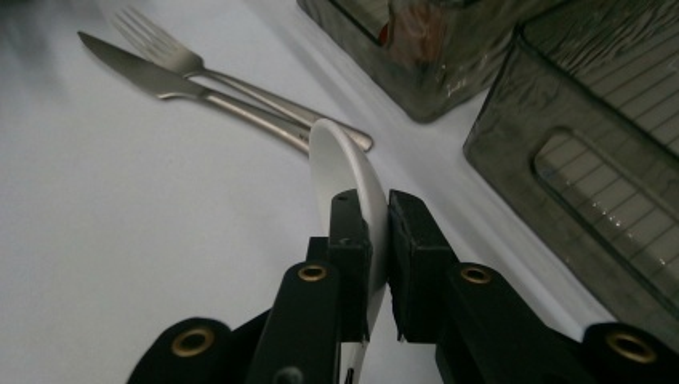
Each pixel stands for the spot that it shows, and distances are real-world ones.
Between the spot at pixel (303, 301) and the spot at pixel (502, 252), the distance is 13 cm.
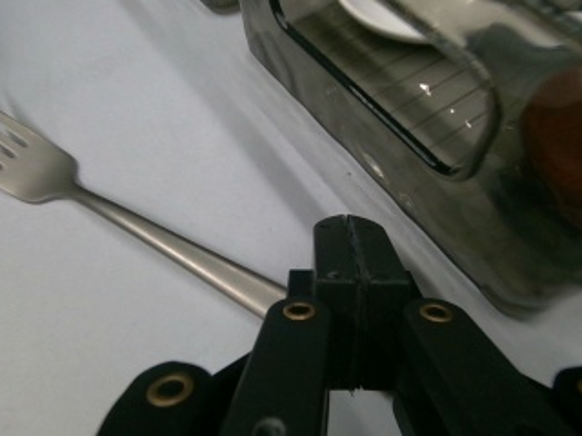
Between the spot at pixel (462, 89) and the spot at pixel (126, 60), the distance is 14 cm.
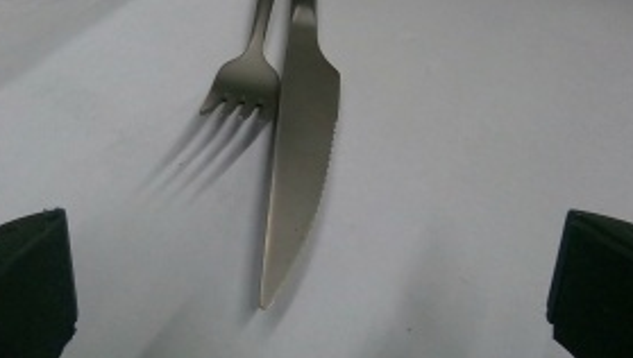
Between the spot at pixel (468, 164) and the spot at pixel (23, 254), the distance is 14 cm.
